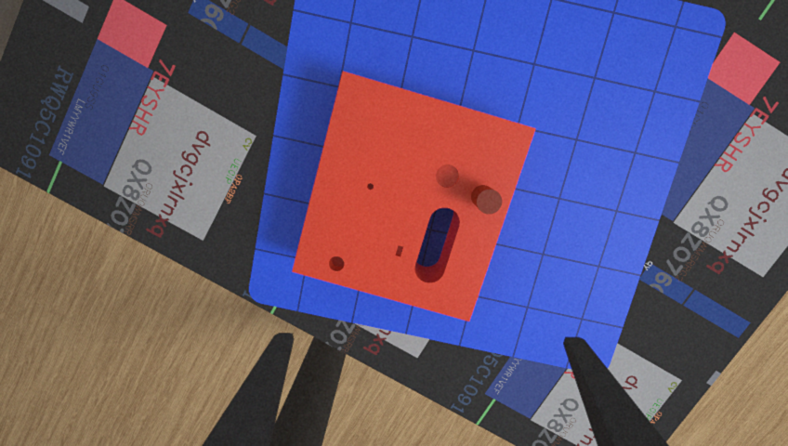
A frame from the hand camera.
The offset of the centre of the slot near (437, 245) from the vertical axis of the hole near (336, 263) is 85 mm.
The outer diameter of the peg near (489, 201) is 19 mm.
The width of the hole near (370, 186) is 5 mm.
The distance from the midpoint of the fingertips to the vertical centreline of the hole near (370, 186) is 41 mm.
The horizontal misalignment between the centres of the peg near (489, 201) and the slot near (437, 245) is 55 mm.
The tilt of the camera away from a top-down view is 11 degrees.
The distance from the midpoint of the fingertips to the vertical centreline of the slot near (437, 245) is 34 mm.
